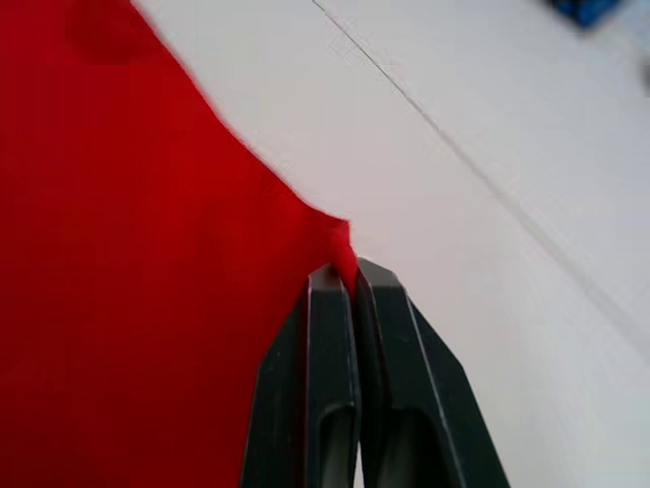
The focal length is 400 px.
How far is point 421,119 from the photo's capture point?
0.727 feet

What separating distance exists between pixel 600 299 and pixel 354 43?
19.4 cm

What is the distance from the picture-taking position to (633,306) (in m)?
0.193

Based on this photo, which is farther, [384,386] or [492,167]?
[492,167]

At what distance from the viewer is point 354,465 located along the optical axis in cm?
6.0

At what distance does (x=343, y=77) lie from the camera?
22.0 cm

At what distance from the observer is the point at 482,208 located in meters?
0.198

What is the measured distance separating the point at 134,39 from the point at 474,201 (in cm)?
17.8

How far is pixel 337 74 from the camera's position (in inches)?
8.65

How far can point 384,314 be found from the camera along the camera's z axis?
6.7 centimetres

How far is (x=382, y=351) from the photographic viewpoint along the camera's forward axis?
0.201 feet

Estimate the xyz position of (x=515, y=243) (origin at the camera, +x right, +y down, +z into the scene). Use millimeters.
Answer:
(91, 1, 192)

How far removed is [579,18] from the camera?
0.376 meters

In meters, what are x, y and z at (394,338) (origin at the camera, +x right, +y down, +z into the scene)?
(0.011, 0.015, 0.063)

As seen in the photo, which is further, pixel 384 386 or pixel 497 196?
pixel 497 196

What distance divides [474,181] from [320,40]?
4.74 inches

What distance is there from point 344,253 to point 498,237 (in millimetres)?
128

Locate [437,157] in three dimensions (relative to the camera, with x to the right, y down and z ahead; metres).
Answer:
(0.058, -0.044, 0.209)

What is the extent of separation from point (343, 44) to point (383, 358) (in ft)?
0.728
